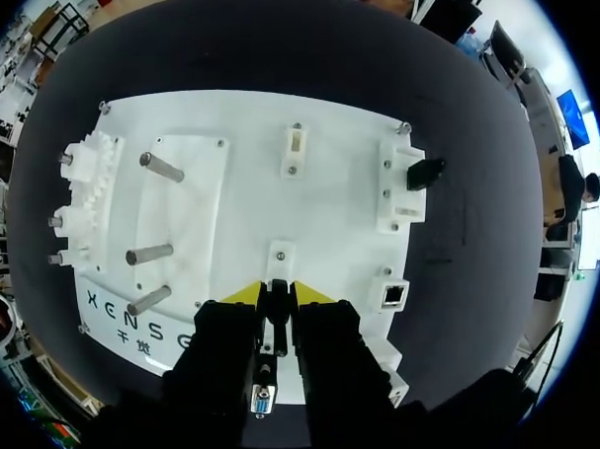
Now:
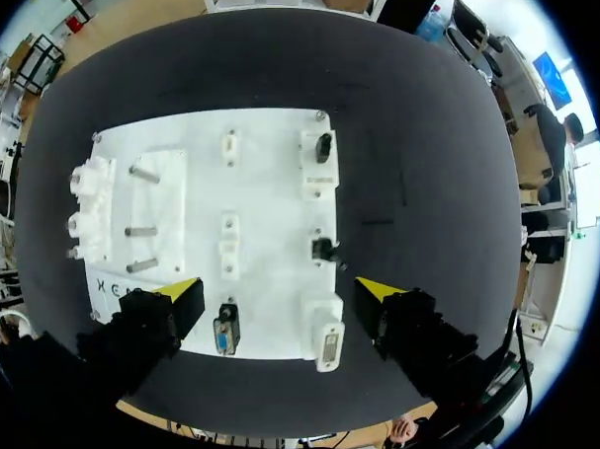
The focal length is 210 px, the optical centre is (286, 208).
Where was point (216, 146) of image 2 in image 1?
[274, 142]
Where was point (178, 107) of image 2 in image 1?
[218, 82]
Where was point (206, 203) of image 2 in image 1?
[249, 221]
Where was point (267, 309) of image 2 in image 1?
hidden
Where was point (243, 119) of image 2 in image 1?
[313, 113]
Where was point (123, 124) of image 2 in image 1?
[140, 95]
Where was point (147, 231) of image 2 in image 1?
[158, 248]
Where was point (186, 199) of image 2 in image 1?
[220, 210]
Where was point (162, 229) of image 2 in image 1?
[181, 247]
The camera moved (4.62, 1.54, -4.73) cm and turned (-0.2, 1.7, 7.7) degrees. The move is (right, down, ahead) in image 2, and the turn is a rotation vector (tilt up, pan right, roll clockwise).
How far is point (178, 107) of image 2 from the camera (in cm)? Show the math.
In image 1: (218, 82)
Lens distortion: too large to triangulate
Depth by eye ≈ 19.4 cm
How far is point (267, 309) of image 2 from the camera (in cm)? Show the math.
In image 1: hidden, so can't triangulate
Depth by eye ≈ 17.6 cm
